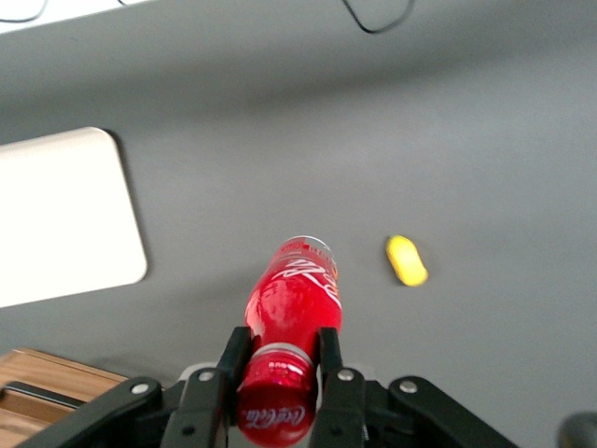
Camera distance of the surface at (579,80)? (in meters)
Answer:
0.562
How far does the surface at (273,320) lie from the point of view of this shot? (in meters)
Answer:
0.150
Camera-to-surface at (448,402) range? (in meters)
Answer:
0.094
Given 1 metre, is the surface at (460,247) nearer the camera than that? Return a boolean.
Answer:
True
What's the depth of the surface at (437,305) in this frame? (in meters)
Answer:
0.619
